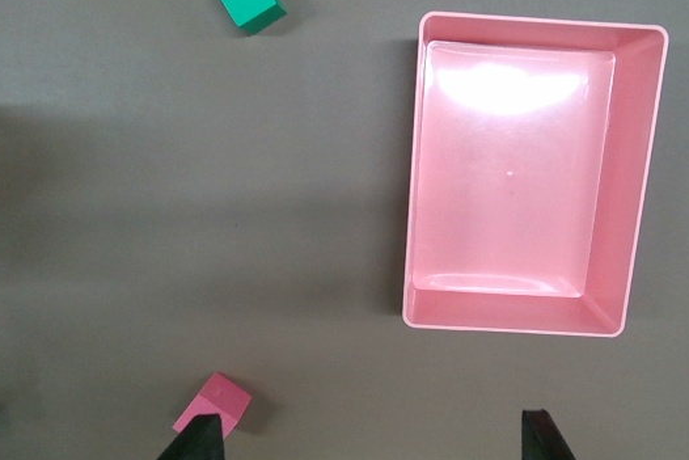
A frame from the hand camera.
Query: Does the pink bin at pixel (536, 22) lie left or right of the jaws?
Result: I'd say right.
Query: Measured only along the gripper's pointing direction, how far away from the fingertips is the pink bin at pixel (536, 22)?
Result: 344 millimeters more.
